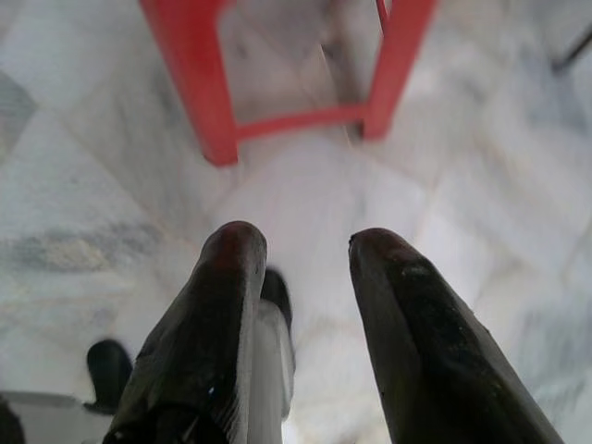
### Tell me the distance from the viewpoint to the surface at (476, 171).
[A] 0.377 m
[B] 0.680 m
B

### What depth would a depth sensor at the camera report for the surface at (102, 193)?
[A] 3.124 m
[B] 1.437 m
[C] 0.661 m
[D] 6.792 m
C

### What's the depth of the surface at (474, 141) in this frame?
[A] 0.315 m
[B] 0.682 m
B

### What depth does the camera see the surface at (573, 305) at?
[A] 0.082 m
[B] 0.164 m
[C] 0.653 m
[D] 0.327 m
C

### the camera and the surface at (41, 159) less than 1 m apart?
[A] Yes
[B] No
A

